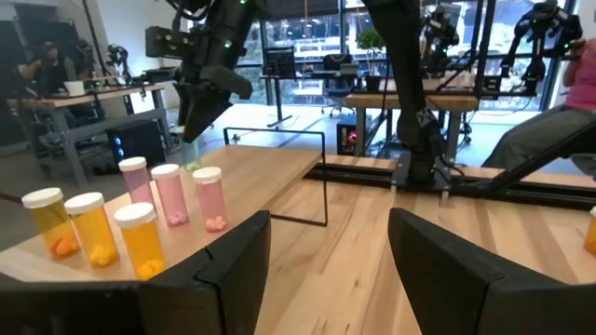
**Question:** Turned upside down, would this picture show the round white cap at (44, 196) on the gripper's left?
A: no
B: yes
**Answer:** A

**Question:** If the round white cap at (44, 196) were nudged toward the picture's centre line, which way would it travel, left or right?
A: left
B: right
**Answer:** B

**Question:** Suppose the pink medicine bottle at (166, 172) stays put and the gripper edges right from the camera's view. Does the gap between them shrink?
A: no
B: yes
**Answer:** A

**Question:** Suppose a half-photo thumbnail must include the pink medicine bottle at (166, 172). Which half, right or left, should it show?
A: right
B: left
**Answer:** B

